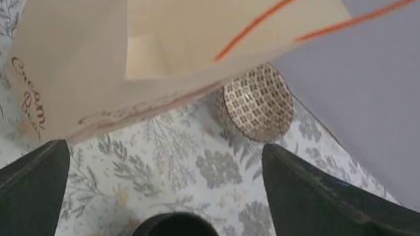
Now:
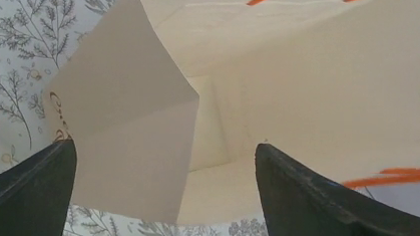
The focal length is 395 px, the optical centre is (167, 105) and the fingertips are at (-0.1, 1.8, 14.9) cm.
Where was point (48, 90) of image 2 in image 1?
[9, 59]
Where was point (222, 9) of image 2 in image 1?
out of view
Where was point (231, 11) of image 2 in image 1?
out of view
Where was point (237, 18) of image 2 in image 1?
out of view
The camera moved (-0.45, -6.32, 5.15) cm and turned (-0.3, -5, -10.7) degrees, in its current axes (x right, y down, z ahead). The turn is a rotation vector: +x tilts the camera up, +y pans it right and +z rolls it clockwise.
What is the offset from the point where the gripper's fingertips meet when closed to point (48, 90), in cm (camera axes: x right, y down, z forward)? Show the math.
Match in image 1: (9, 59)
Lens distortion: small
Without the rotation = (9, 59) rotated by (0.3, 5, 10.7) degrees = (58, 34)
Disparity in y = 34 - 90 = -56 px
Pixels from centre = 34 - 105 = -71 px
Depth = (focal length * move down - pixels from centre * move ahead) / disparity = (395 * (-6.32) - (-71) * 5.15) / (-56) = (-2496.4 - (-365.65)) / (-56) = -2130.75 / (-56) = 38.0 cm
Right of the camera = (x - centre x) * depth / focal length = (48 - 167) * 38.0 / 395 = -11.4 cm
Down from the camera = (y - centre y) * depth / focal length = (90 - 105) * 38.0 / 395 = -1.4 cm
From the fingertips = (right, down, depth) - fingertips = (-11.4, -1.4, 38.0) - (-0.1, 1.8, 14.9) = (-11.3, -3.2, 23.1) cm
If I closed now, would that point be between the fingertips? no
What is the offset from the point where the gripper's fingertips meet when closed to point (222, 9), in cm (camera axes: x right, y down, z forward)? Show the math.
Match in image 1: out of view, so can't triangulate
Estimated depth ≈ 20.2 cm
Right of the camera = (x - centre x) * depth / focal length = (222 - 167) * 20.2 / 395 = 2.8 cm
Down from the camera = (y - centre y) * depth / focal length = (9 - 105) * 20.2 / 395 = -4.9 cm
From the fingertips = (right, down, depth) - fingertips = (2.8, -4.9, 20.2) - (-0.1, 1.8, 14.9) = (2.9, -6.7, 5.3) cm
If I closed now, would that point be between the fingertips? no
